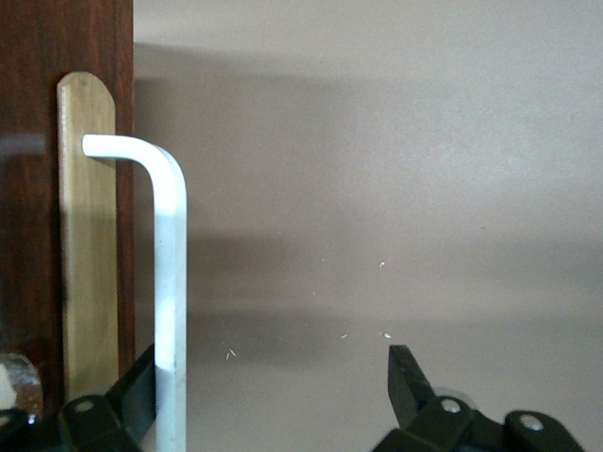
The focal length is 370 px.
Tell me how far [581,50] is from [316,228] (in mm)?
217

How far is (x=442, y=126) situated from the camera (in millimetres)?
257

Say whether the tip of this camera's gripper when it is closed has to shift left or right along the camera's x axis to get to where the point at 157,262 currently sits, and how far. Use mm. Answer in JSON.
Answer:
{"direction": "left", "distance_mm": 40}

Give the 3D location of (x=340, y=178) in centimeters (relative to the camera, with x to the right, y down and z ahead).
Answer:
(2.6, -3.7, 26.6)

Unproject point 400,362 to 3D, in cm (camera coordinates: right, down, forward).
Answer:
(3.6, 4.9, 13.5)

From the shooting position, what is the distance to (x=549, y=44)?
24.7 cm

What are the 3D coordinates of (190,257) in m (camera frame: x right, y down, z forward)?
(-0.087, 0.021, 0.279)

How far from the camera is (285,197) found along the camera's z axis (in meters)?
0.270

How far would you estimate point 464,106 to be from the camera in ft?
0.835

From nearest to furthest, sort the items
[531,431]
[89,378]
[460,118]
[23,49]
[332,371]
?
[531,431], [23,49], [89,378], [460,118], [332,371]

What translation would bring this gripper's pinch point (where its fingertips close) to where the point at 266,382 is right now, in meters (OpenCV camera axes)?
(-0.020, 0.057, 0.120)

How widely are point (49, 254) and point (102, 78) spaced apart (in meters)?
0.070

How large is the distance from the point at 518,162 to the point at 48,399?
0.959 feet

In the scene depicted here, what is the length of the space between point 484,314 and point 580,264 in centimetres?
7.5

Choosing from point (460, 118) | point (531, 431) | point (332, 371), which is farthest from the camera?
point (332, 371)

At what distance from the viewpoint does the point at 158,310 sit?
0.416ft

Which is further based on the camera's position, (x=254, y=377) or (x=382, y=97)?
(x=254, y=377)

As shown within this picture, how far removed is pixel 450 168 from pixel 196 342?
0.232m

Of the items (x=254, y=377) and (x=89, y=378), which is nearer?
(x=89, y=378)

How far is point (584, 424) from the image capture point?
26.8 centimetres

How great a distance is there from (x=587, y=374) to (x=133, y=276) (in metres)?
0.312

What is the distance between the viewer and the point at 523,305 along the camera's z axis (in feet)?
0.864

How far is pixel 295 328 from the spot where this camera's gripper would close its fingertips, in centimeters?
11.5

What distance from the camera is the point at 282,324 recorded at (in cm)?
27.9

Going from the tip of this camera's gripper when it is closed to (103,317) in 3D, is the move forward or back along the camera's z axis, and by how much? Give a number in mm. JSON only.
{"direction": "back", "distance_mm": 24}

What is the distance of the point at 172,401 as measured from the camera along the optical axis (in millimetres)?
131

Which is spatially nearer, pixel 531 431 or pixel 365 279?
pixel 531 431
